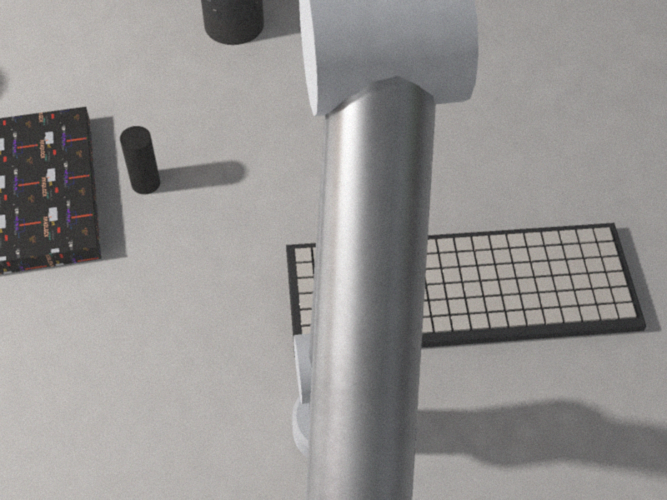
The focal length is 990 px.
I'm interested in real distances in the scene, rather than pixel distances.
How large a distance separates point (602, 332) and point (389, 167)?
683 millimetres

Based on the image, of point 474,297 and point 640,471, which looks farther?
point 474,297

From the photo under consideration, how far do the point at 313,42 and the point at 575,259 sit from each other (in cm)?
72.7

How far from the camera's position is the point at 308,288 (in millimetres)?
1018

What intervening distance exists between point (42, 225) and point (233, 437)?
12.34 inches

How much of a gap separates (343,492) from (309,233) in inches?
27.35

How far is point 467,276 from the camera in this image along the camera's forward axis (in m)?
1.03

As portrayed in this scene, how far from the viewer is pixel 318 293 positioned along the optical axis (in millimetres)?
404

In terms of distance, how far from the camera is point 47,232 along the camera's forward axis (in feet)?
3.42

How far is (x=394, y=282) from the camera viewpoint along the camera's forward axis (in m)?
0.39

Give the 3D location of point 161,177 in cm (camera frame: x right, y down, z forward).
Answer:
(-19.4, -8.2, 111.8)

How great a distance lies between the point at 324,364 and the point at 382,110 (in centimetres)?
10.3

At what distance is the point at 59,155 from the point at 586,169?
0.60 metres

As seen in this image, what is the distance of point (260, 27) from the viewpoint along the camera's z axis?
1243 mm

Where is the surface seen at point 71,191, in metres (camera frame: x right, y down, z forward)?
(-0.285, -0.064, 1.075)

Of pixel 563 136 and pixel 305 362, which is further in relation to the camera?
pixel 563 136

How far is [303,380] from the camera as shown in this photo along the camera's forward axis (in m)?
0.81

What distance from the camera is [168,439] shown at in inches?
37.04

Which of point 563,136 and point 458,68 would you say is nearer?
point 458,68

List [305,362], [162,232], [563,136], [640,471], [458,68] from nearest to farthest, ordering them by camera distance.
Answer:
1. [458,68]
2. [305,362]
3. [640,471]
4. [162,232]
5. [563,136]

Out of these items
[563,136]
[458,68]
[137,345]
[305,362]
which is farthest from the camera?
[563,136]

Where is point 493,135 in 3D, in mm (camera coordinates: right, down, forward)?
(187, -134, 1160)

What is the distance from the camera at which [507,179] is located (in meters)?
1.12
